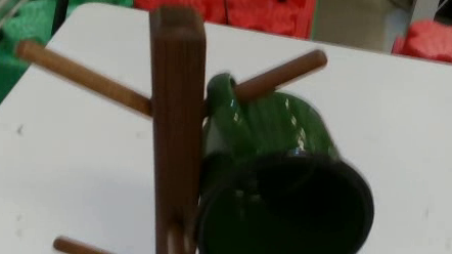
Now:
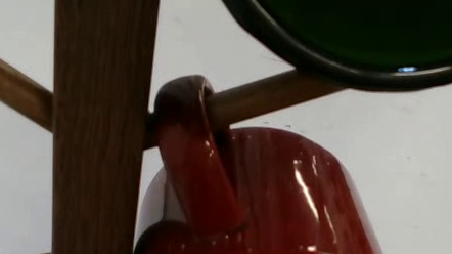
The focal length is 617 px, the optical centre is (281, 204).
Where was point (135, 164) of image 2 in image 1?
out of view
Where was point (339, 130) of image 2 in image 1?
hidden
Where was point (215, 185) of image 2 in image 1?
out of view
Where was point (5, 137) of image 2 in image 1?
[101, 205]
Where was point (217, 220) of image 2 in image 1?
out of view
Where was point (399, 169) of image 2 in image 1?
hidden
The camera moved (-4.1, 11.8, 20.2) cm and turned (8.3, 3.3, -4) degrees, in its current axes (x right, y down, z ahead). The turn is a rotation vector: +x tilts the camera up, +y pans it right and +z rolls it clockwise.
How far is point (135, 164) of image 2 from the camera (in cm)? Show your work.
Match in image 1: out of view, so can't triangulate
Depth by eye ≈ 17.2 cm
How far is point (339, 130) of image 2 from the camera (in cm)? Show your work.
Match in image 1: hidden, so can't triangulate
Depth by eye ≈ 49.8 cm
